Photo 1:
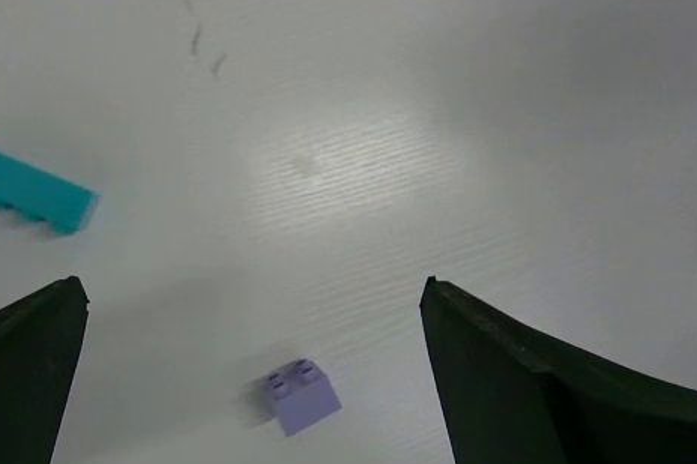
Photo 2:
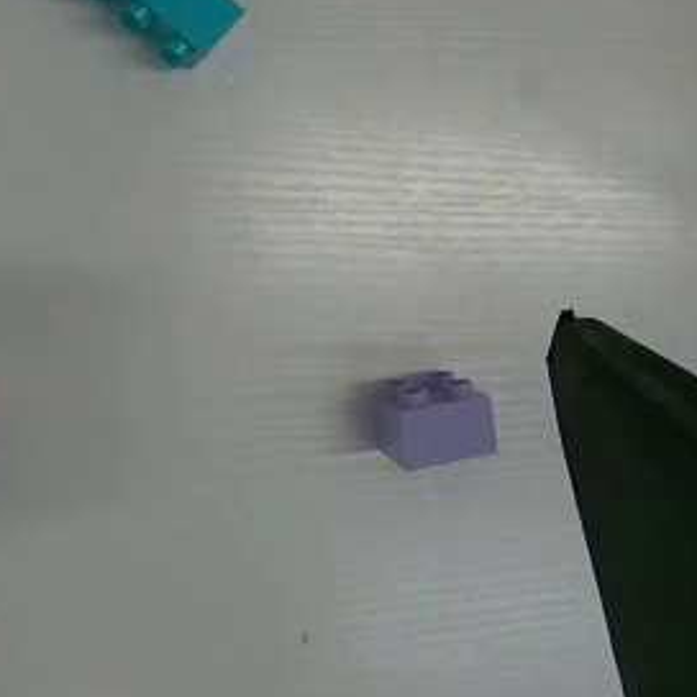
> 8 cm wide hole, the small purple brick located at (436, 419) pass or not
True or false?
true
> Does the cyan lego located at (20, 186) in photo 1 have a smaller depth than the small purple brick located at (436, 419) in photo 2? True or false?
true
